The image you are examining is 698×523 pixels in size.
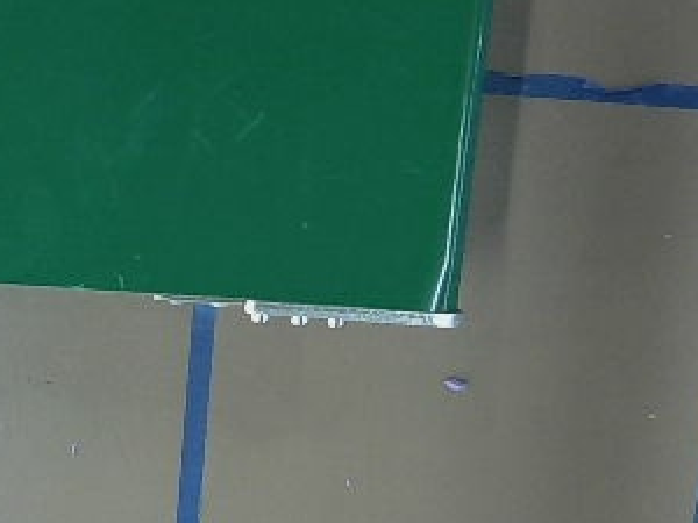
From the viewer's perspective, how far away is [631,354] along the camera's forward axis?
490 mm

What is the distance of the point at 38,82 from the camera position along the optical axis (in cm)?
35.7

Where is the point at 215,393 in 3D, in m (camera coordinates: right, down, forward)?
(-0.057, 0.057, 0.457)

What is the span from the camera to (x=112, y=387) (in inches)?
17.66

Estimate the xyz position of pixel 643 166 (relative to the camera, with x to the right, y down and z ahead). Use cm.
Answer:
(12.5, -4.1, 47.6)

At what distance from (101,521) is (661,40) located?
0.315m

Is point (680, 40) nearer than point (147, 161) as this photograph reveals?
No

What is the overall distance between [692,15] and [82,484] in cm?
32.6

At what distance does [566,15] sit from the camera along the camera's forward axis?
458 millimetres

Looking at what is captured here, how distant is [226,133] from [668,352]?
23.6 centimetres

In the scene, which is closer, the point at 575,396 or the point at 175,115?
the point at 175,115

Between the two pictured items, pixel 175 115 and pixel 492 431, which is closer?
pixel 175 115

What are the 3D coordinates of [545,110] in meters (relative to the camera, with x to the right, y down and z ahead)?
(0.082, -0.064, 0.463)

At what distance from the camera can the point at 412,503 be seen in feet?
1.585

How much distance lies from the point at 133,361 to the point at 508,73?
19.8 centimetres

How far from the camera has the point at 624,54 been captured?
1.527ft

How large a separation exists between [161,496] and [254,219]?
0.152 meters

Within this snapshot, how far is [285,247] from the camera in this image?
38.0cm

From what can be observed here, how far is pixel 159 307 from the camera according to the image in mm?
446

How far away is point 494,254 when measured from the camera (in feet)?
1.542

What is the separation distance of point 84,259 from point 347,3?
0.415 feet
